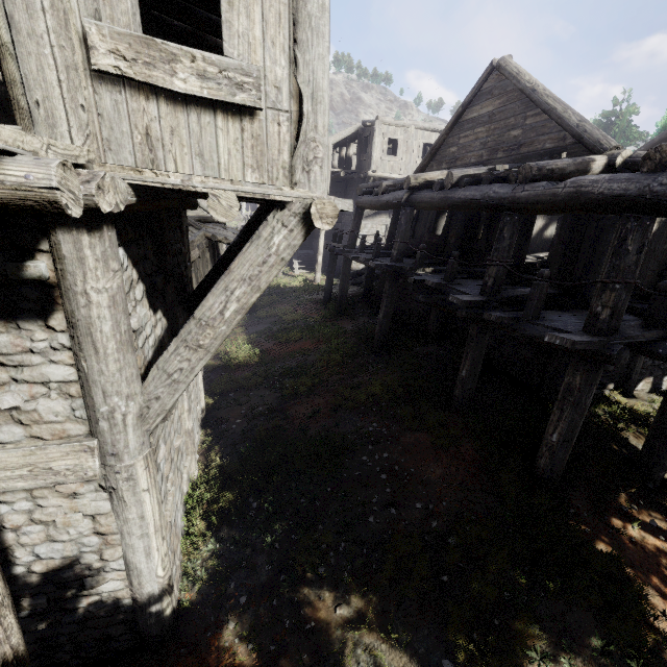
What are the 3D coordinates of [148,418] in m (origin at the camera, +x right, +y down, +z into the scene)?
(-2.12, 0.97, 3.82)

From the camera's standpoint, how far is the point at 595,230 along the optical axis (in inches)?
283

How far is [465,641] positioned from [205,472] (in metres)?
5.72

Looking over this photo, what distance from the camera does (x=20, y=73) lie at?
2.49 metres

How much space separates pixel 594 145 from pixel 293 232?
7.98 meters

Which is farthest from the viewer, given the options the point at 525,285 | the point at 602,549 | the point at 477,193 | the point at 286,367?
the point at 286,367

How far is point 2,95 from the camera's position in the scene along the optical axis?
230 inches

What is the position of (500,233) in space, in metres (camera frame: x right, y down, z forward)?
(3.50, -2.08, 6.98)

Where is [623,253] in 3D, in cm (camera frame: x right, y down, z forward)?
(422, -116, 484)

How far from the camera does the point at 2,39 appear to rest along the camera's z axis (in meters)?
2.43

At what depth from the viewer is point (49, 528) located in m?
3.80

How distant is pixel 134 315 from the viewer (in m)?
4.01

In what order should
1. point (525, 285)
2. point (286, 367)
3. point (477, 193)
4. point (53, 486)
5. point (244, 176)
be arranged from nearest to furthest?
1. point (244, 176)
2. point (53, 486)
3. point (477, 193)
4. point (525, 285)
5. point (286, 367)

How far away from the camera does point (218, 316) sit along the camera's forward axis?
11.9 ft

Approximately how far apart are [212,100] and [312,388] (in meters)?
7.68

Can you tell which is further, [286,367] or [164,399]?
[286,367]

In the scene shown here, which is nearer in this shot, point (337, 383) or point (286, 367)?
point (337, 383)

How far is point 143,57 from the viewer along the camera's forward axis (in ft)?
9.01

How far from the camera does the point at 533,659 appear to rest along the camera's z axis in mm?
3916

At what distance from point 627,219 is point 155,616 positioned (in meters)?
8.65

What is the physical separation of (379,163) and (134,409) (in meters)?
20.7

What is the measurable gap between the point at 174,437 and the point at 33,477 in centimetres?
229

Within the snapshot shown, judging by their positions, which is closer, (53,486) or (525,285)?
(53,486)
